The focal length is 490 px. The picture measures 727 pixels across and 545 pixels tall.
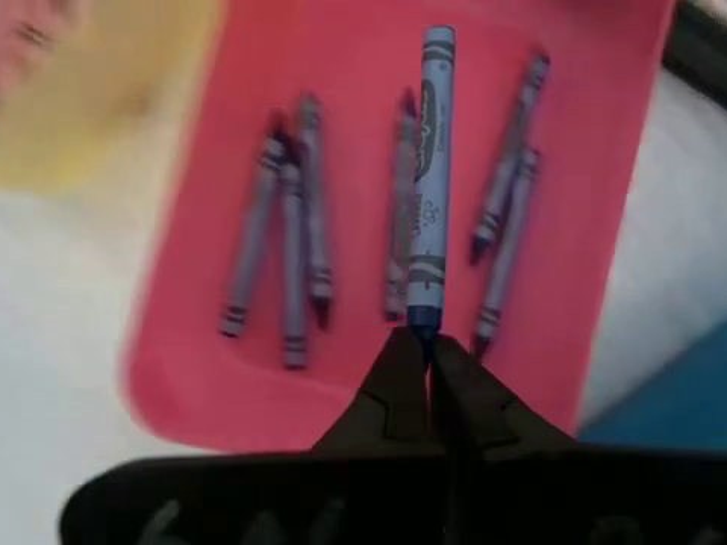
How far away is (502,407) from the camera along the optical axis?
0.070 meters

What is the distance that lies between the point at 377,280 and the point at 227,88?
9.8 centimetres

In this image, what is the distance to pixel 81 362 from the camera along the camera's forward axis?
194mm

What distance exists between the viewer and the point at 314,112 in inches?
7.68

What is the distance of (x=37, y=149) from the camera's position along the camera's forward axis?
19.4 cm

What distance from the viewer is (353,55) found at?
19.9 centimetres

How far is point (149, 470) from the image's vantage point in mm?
36

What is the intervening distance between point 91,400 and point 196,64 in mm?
139

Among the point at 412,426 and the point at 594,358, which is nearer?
the point at 412,426

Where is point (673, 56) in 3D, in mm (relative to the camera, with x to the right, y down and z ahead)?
(130, -91, 201)

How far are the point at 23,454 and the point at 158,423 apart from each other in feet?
0.178

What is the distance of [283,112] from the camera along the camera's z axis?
19.6 centimetres

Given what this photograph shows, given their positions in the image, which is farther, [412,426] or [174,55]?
[174,55]

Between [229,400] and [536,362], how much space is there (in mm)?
125

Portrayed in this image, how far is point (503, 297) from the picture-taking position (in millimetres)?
198

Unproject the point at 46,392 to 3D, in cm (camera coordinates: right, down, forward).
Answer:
(-12.4, 4.7, 19.3)
